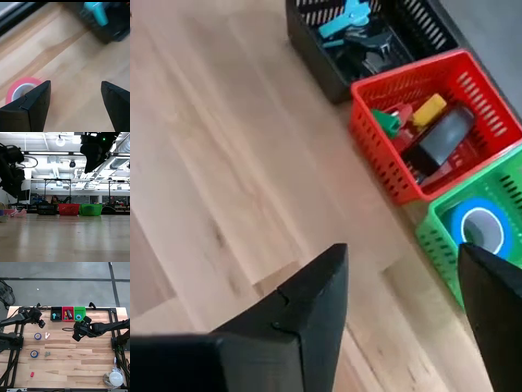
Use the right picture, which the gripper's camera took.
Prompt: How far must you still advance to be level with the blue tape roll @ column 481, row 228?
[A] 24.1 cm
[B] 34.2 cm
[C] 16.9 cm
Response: [C] 16.9 cm

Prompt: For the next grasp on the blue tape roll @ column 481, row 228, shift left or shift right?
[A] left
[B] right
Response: [B] right

